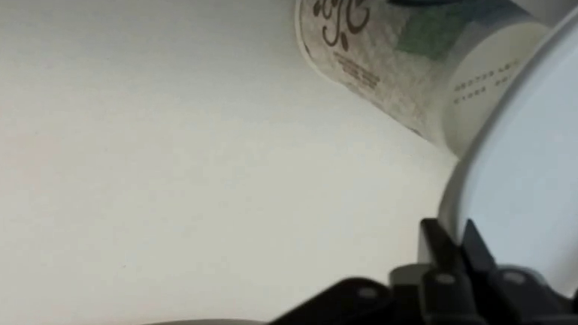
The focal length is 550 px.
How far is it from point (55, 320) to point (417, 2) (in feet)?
0.889

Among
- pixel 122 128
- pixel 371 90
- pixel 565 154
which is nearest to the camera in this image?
pixel 565 154

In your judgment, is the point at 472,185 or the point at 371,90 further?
the point at 371,90

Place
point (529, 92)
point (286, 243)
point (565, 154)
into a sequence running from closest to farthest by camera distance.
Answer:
1. point (529, 92)
2. point (565, 154)
3. point (286, 243)

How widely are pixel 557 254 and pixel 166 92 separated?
0.198 metres

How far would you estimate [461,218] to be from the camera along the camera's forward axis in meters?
0.151

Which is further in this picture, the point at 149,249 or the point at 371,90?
the point at 149,249

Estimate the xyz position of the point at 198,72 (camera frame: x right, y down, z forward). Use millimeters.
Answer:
(-45, -45, 287)

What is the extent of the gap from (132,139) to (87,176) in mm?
30

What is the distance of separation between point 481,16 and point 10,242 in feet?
0.830

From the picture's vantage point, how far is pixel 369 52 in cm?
23.9

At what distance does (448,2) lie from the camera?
8.45 inches

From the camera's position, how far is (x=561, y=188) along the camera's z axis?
193mm

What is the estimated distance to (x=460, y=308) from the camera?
4.20 inches

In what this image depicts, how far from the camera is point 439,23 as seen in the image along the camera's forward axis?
0.693ft

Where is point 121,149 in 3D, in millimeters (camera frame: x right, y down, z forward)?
(-85, -6, 293)

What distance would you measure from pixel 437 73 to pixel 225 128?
0.453 ft

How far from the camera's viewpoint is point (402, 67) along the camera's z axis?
222mm

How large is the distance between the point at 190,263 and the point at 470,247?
240 mm

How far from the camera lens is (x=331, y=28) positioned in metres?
0.264

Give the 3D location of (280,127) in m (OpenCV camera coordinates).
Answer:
(-0.004, -0.020, 0.323)

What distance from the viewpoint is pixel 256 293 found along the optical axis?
38.8 centimetres
